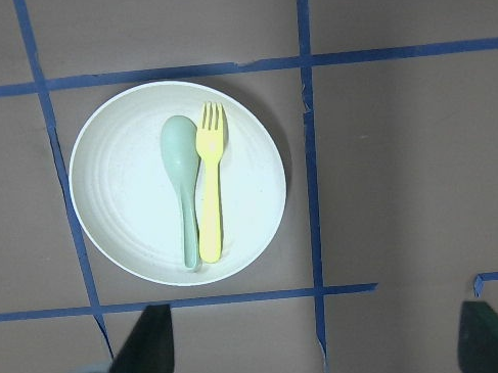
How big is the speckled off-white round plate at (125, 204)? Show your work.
Physical span ≈ 19.6 cm
Edges: (70, 183), (284, 183)
Apparent span = 284 - 70 = 214 px
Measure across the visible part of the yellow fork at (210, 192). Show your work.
Physical span ≈ 15.3 cm
Edges: (210, 103), (210, 262)
Apparent span = 262 - 103 = 159 px
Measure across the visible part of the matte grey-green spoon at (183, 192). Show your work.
Physical span ≈ 15.1 cm
Edges: (176, 115), (191, 269)
Apparent span = sqrt((191 - 176)^2 + (269 - 115)^2) = 155 px
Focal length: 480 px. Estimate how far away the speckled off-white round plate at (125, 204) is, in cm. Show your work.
Depth = focal length * physical span / apparent span = 480 * 19.6 / 214 = 44.0 cm
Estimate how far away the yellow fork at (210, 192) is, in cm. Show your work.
Depth = focal length * physical span / apparent span = 480 * 15.3 / 159 = 46.2 cm
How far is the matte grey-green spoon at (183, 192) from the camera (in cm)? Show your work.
Depth = focal length * physical span / apparent span = 480 * 15.1 / 155 = 46.8 cm
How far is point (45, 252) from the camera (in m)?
0.484
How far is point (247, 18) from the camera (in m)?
0.412
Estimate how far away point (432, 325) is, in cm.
52.3
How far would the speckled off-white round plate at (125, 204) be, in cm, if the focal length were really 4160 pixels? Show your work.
Depth = focal length * physical span / apparent span = 4160 * 19.6 / 214 = 381.0 cm
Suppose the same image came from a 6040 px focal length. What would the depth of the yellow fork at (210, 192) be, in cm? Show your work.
Depth = focal length * physical span / apparent span = 6040 * 15.3 / 159 = 581.2 cm
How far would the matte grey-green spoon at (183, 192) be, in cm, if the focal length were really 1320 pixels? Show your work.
Depth = focal length * physical span / apparent span = 1320 * 15.1 / 155 = 128.6 cm
